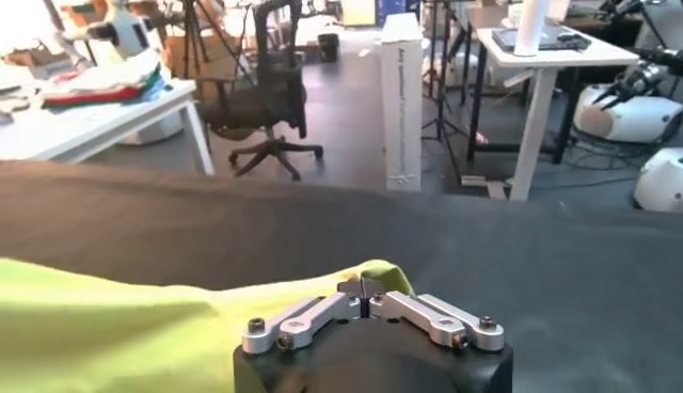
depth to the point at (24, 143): 79.1 cm
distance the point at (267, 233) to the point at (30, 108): 104.6 cm
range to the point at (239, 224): 46.1 cm
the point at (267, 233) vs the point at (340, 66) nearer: the point at (267, 233)
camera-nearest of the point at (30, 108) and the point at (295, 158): the point at (30, 108)
